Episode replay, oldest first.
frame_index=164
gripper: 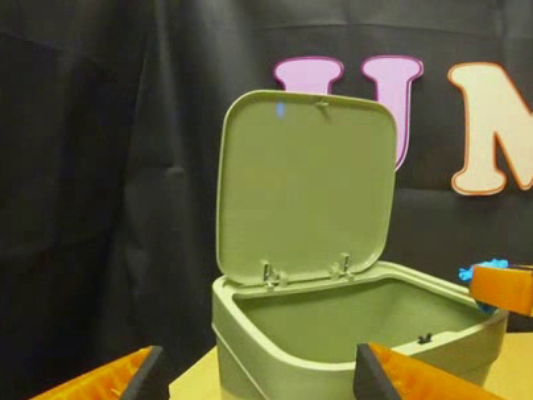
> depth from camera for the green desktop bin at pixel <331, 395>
0.22 meters
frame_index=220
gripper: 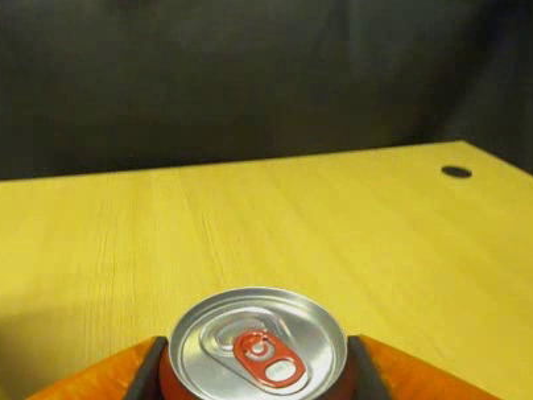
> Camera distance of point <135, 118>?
0.62 meters
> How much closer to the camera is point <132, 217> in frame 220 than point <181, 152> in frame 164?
0.41 meters
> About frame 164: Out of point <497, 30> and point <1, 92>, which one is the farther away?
Point <497, 30>
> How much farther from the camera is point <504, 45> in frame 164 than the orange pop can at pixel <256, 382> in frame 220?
0.57 meters
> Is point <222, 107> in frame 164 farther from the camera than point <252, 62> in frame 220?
Yes
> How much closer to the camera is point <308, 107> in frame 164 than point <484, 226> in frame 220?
0.13 meters
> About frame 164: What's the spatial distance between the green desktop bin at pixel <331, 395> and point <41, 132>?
0.59 meters
